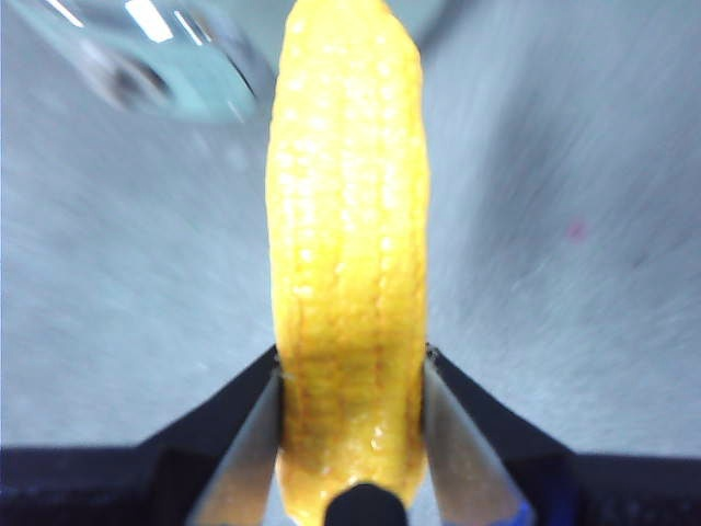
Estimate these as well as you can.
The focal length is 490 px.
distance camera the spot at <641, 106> 28.4 cm.
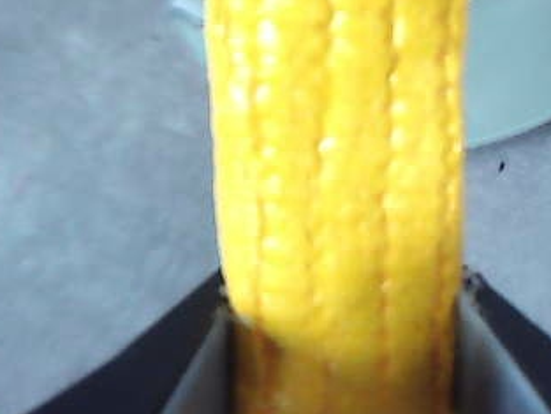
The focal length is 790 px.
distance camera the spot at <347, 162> 10.4 cm.
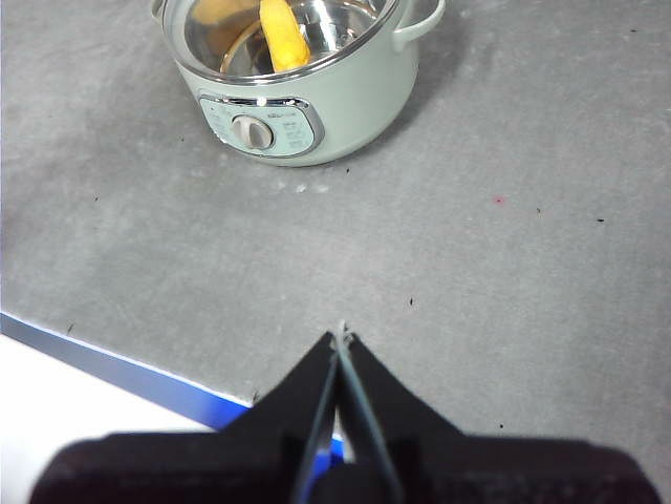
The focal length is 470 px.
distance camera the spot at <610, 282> 40.2 cm.
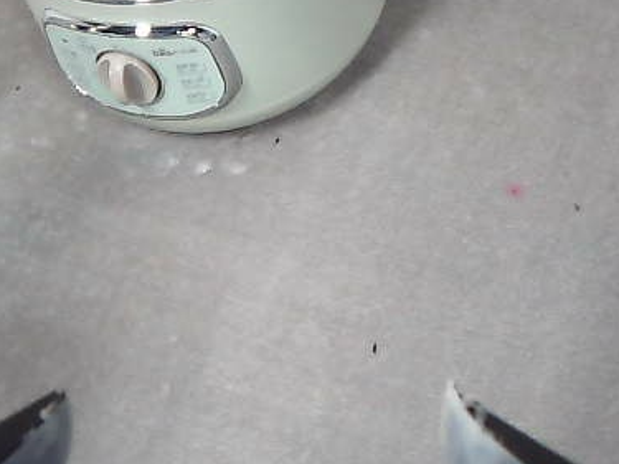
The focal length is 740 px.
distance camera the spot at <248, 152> 50.9 cm.
